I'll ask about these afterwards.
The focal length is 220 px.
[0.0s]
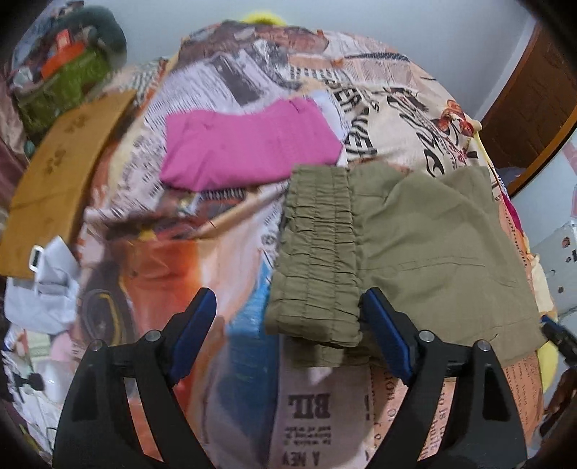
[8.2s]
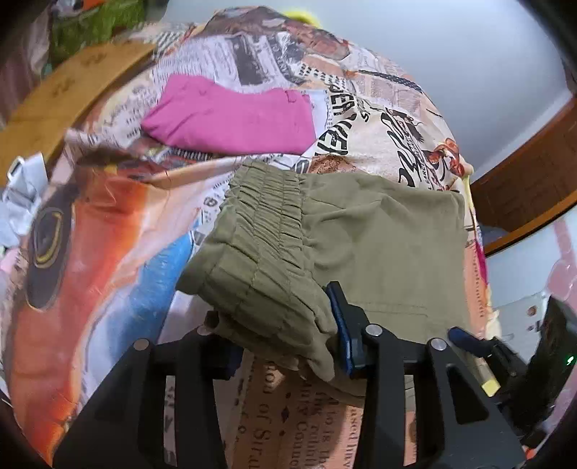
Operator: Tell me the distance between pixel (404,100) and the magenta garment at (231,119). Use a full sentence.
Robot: The Euclidean distance from pixel (404,100) to the magenta garment at (231,119) measures 46.8 centimeters.
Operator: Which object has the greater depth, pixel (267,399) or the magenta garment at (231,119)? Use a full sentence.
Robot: From the camera's viewpoint, the farther of pixel (267,399) and the magenta garment at (231,119) is the magenta garment at (231,119).
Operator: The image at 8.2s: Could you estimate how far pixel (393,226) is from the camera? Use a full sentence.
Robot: Pixel (393,226) appears at a camera distance of 19.9 centimeters.
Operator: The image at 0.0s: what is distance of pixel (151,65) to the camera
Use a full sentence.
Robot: The camera sees pixel (151,65) at a depth of 51.3 centimeters.
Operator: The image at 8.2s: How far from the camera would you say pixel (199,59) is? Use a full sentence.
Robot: The distance between the lens and pixel (199,59) is 31.8 centimeters.
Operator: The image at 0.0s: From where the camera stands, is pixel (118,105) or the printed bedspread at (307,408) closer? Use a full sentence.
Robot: Comparing how far pixel (118,105) and the printed bedspread at (307,408) are from the camera, the nearer is the printed bedspread at (307,408).
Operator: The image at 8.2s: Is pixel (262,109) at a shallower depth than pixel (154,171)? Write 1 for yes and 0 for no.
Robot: 0
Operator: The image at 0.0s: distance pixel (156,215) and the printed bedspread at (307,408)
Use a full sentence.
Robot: The 3D distance between pixel (156,215) and the printed bedspread at (307,408) comes to 22.4 centimeters.
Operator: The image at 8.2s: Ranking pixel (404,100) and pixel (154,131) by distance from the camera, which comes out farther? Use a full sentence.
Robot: Between pixel (404,100) and pixel (154,131), the greater distance from the camera belongs to pixel (404,100).
